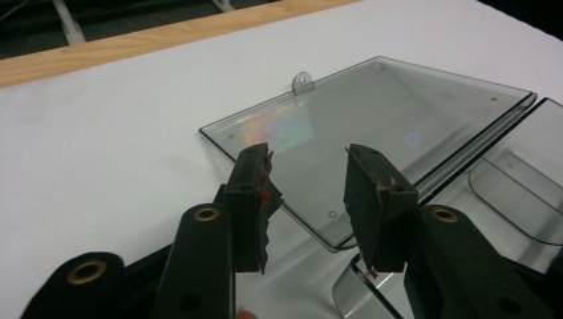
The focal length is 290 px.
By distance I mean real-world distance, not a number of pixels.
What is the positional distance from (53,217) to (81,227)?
0.017 metres

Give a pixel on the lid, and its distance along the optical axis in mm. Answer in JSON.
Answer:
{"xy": [371, 113], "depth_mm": 224}

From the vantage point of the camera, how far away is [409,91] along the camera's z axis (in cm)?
24.9

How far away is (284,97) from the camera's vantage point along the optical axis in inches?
8.90

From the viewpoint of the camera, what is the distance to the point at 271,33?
28.6cm

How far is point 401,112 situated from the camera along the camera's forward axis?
0.230 metres

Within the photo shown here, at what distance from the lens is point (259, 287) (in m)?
0.137

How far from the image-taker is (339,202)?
6.71 inches

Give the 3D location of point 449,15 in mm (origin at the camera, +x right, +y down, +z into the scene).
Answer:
(212, -183, 361)

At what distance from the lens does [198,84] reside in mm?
226

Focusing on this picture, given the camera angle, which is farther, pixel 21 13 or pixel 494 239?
pixel 21 13

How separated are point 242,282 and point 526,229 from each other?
0.549 ft

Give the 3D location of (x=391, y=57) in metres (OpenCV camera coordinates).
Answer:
(0.107, -0.100, 0.281)

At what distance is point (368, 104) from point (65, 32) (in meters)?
1.597

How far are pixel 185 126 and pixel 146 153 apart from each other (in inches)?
1.23

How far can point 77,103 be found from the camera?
20.0 centimetres

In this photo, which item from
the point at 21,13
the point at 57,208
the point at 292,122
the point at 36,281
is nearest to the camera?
the point at 36,281

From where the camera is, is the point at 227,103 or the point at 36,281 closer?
the point at 36,281
